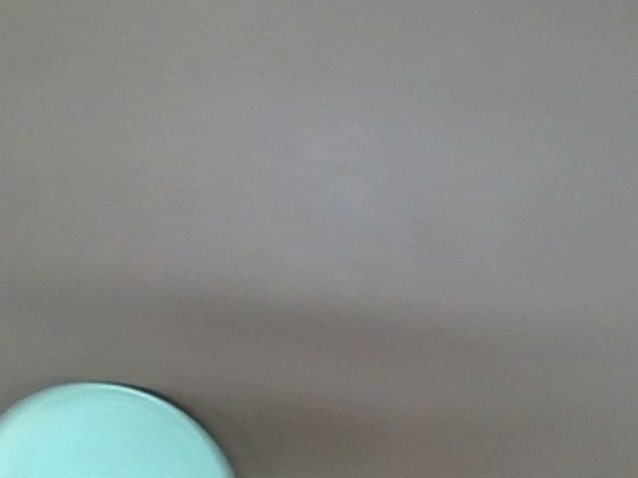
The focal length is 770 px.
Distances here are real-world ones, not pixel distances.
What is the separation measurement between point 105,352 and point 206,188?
0.143m

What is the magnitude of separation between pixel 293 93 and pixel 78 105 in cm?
15.8

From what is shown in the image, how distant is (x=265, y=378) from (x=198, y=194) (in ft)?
0.467

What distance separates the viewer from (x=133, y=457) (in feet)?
1.801

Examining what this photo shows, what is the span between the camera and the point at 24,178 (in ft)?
1.833

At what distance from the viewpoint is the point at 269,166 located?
0.553 m

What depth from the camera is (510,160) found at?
549 mm

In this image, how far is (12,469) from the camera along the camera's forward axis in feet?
1.791

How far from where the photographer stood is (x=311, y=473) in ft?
1.816

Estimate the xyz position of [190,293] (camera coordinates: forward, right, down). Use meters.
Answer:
(0.556, -0.094, 0.040)

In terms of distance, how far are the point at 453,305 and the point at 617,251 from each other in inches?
4.75

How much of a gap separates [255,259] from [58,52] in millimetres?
210

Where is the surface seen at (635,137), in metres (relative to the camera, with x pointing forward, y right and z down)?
(0.546, 0.221, -0.071)

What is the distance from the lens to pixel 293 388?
0.554 m

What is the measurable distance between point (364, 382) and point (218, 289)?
0.126 meters

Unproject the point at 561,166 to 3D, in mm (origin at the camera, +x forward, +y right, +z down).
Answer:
(548, 171, -50)

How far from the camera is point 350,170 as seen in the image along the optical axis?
0.552 metres

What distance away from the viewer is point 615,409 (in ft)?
1.794
